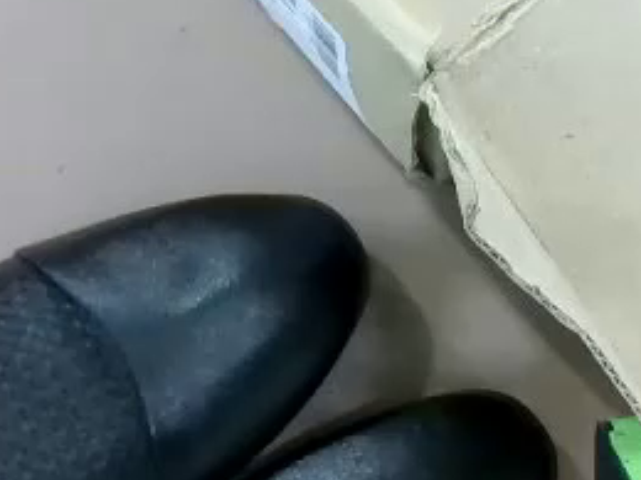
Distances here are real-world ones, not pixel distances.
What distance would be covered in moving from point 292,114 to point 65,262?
78mm

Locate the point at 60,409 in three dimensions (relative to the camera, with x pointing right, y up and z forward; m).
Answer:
(-0.063, -0.041, 0.207)

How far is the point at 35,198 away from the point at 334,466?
12.3 centimetres

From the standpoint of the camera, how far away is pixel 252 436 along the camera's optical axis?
8.77 inches

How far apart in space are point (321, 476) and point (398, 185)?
8.5 cm

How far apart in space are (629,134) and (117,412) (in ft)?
0.444

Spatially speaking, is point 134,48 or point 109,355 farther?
point 134,48

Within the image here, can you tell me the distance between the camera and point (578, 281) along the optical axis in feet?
0.491

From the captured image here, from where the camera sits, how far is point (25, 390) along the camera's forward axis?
208 mm

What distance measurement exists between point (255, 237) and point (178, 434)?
53 millimetres

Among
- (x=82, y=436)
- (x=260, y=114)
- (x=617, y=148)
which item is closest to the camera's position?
(x=617, y=148)

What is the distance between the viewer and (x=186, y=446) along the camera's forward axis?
8.45 inches

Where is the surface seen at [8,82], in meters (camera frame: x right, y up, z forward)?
(-0.099, 0.050, 0.268)

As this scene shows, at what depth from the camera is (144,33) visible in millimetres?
264

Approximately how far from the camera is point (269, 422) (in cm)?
22.5

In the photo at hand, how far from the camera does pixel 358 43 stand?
0.499ft

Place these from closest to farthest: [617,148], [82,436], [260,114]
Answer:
[617,148], [82,436], [260,114]

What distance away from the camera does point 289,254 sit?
0.737 feet

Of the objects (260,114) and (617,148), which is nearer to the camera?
(617,148)

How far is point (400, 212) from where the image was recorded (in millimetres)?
250

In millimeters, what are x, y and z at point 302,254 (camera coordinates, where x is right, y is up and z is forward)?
(-5, -4, 225)

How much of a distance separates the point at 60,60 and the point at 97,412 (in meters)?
0.117
